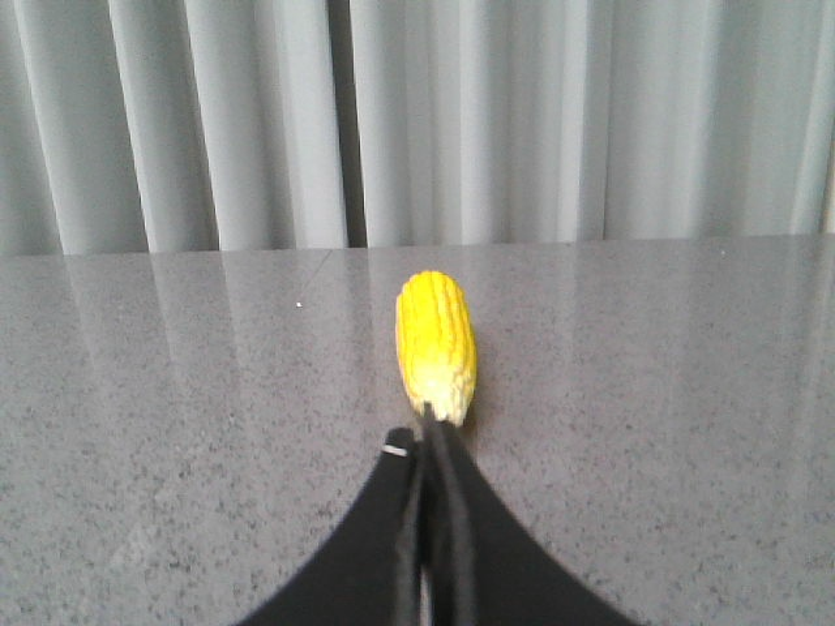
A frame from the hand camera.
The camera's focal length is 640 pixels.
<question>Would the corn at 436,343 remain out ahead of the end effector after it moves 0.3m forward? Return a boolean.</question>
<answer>false</answer>
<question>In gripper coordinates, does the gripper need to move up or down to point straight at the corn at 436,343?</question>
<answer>down</answer>
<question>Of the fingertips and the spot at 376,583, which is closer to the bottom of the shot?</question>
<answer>the spot at 376,583</answer>
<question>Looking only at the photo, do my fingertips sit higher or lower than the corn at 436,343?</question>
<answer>lower</answer>
